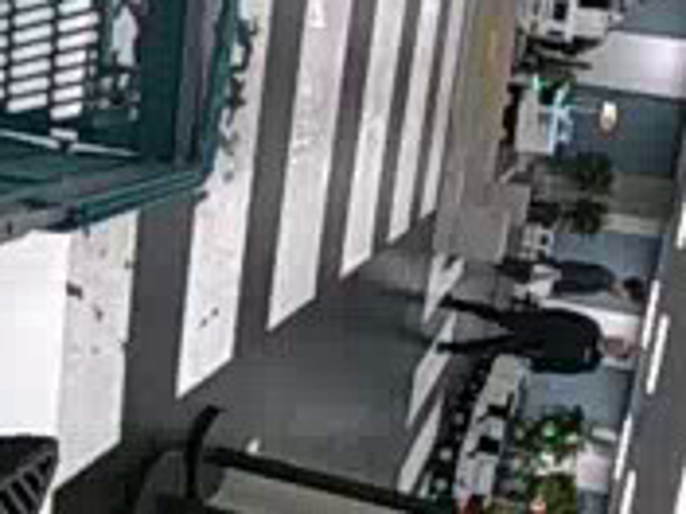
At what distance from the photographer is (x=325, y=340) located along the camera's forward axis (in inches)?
165.82

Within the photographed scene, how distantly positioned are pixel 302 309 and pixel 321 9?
1.298 metres

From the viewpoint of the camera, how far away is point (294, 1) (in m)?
2.914

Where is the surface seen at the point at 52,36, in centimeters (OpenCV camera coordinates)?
(-15.0, -11.4, 43.5)

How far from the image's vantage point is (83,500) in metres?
2.250

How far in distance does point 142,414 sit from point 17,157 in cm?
215.9

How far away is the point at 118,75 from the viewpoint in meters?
0.445

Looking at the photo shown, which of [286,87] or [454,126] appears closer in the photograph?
[286,87]

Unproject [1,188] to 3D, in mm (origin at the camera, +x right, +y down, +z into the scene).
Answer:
(-138, -28, 347)

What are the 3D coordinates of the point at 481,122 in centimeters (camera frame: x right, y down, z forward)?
(119.4, -116.4, 718.8)

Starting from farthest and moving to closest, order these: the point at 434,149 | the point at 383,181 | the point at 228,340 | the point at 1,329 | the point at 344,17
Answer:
the point at 434,149
the point at 383,181
the point at 344,17
the point at 228,340
the point at 1,329

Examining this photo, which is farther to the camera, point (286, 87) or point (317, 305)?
point (317, 305)

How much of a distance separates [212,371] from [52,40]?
2.541m

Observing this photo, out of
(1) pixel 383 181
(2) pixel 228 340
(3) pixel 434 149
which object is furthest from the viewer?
(3) pixel 434 149

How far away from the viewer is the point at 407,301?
243.28 inches

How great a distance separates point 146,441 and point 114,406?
26.1 centimetres

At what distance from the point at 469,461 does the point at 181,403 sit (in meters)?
7.296

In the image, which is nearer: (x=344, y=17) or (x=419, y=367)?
(x=344, y=17)

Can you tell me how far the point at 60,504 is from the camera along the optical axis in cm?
214.1

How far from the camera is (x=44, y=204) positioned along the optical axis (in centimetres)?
32.7

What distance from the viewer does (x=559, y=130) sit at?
369.41 inches

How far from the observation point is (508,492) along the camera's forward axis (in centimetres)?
1047.9

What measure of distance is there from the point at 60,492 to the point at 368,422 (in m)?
3.584
